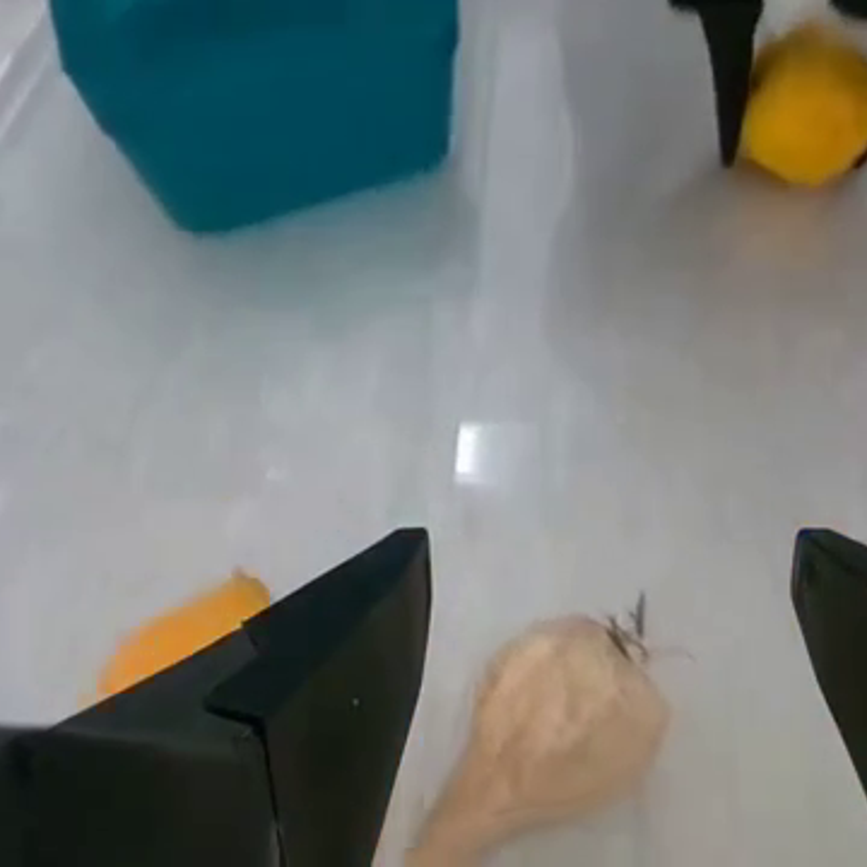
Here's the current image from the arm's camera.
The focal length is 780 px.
If I'm looking into the lens and want the garlic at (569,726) moved next to the yellow lemon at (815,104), do I move it to my left or right?
A: right B: left
B
Which of the yellow lemon or the garlic survives longer if the picture is cropped downward from its top?
A: the yellow lemon B: the garlic
B
Assuming they are the same real size, which would fill less of this camera's frame, the garlic or the yellow lemon?
A: the yellow lemon B: the garlic
A
Which of the garlic or the yellow lemon could be slid left, as the camera sees it, without getting any closer to the other?
A: the yellow lemon B: the garlic
B
Picture a shutter sliding up over the image from the bottom. Which gets covered first: the yellow lemon or the garlic?
A: the garlic B: the yellow lemon
A
